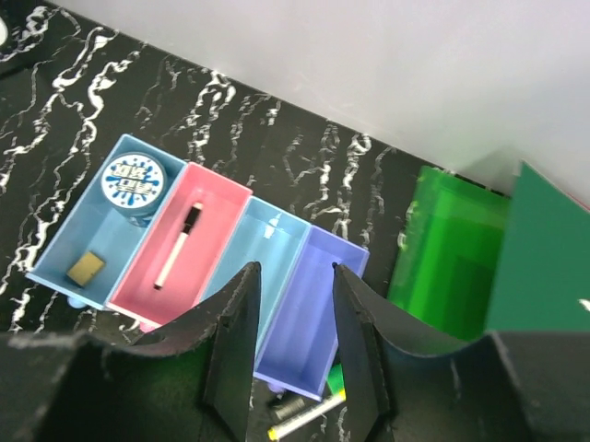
If the blue roll were pushed directly away from the centre of the photo, which way would it move in the image, left or right? -> left
If I flick the blue roll sideways toward whichever left-or-right border of the image is closest, does it go left or right? -> left
